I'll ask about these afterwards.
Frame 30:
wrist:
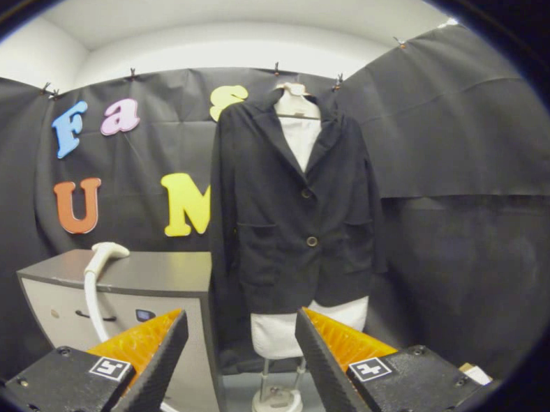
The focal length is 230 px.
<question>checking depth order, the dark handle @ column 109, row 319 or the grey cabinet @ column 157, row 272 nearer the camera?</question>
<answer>the dark handle</answer>
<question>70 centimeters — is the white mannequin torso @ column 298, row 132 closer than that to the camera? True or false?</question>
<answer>true</answer>
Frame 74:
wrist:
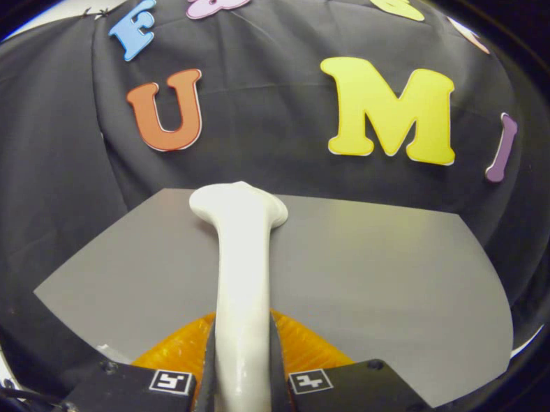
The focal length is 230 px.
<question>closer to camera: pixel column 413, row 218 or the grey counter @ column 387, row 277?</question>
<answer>the grey counter @ column 387, row 277</answer>
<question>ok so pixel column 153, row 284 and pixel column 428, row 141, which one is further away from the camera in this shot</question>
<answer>pixel column 428, row 141</answer>
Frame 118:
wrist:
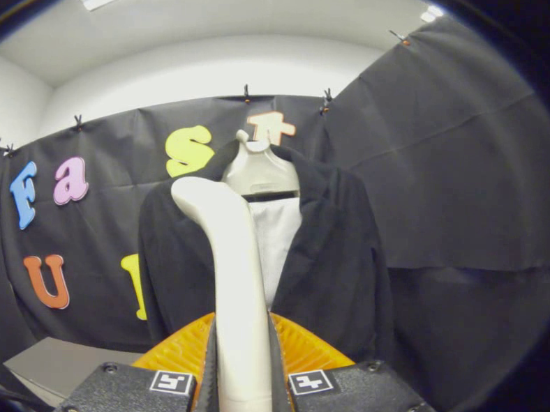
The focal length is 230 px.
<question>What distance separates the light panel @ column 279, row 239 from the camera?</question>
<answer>roughly 32.7 centimeters</answer>
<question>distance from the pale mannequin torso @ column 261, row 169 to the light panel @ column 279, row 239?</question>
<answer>roughly 13.7 centimeters</answer>
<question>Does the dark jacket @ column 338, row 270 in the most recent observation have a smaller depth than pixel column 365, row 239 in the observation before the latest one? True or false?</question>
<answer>false</answer>
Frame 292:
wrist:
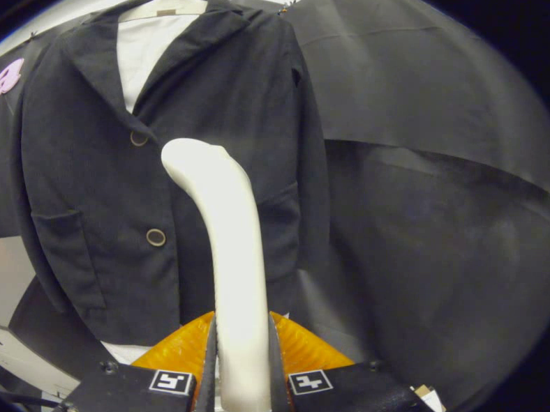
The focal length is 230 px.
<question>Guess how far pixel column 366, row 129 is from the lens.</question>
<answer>roughly 46.4 centimeters</answer>
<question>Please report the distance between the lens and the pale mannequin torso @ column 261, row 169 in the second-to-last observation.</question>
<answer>roughly 37.2 centimeters</answer>
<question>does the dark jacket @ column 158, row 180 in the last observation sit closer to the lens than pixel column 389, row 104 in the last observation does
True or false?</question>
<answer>true</answer>
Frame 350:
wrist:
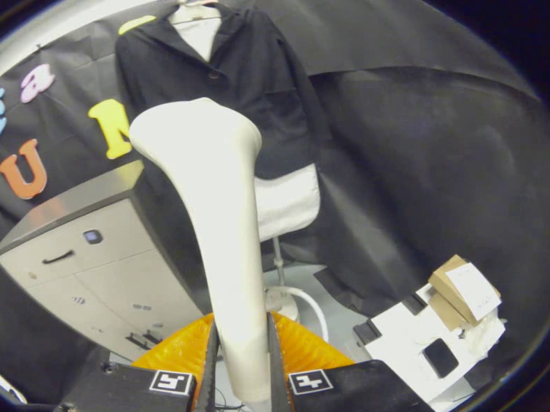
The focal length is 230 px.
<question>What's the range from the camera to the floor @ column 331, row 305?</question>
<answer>roughly 90.8 centimeters</answer>
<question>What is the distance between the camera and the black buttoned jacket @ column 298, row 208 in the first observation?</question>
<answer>roughly 50.8 centimeters</answer>
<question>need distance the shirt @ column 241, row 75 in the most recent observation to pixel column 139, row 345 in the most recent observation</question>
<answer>roughly 91.8 centimeters</answer>
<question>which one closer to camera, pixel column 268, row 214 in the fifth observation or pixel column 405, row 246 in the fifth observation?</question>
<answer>pixel column 268, row 214 in the fifth observation</answer>
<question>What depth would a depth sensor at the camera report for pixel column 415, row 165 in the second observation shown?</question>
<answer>roughly 52.1 centimeters</answer>
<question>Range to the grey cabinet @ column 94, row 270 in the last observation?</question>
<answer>roughly 33.0 centimeters</answer>
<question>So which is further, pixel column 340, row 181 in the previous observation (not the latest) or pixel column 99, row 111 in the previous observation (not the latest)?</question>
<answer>pixel column 340, row 181 in the previous observation (not the latest)</answer>
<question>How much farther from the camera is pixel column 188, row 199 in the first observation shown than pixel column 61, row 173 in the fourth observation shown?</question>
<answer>79.5 centimeters</answer>
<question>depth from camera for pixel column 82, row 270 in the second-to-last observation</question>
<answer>roughly 17.1 centimeters</answer>
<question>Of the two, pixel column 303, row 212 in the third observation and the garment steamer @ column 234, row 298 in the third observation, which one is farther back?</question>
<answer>pixel column 303, row 212 in the third observation</answer>
